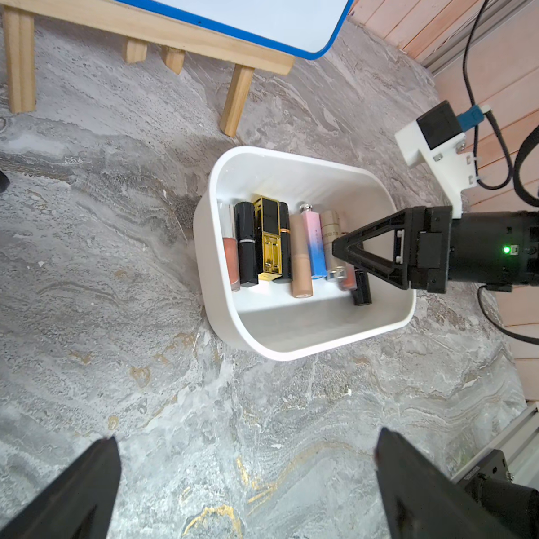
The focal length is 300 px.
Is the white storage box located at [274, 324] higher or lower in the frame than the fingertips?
The white storage box located at [274, 324] is higher in the frame.

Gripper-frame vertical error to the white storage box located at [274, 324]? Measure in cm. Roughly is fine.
Go 9 cm down.

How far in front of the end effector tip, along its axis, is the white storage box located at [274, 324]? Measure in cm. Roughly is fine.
It's 18 cm.

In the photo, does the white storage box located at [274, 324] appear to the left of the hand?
No.

